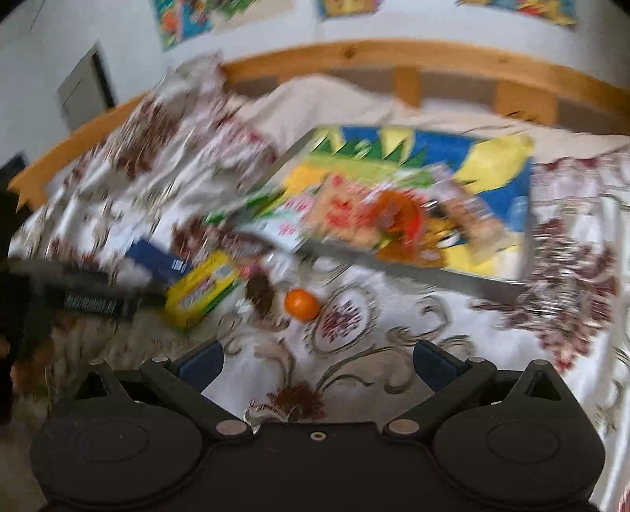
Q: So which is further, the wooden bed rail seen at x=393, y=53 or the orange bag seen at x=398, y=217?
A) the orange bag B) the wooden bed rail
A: B
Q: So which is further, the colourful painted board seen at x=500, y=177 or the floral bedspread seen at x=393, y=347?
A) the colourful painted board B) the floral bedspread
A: A
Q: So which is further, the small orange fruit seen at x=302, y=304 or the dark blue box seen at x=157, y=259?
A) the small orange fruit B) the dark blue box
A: B
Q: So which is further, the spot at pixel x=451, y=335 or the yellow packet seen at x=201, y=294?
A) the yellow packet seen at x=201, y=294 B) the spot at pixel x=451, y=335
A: A
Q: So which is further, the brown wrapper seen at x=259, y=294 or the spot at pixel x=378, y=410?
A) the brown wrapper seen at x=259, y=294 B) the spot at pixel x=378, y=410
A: A
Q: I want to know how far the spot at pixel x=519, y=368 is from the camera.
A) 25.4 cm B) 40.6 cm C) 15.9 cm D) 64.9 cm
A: C
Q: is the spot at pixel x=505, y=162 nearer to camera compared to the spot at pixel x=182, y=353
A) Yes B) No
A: B
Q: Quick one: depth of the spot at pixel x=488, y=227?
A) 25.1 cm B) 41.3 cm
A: A
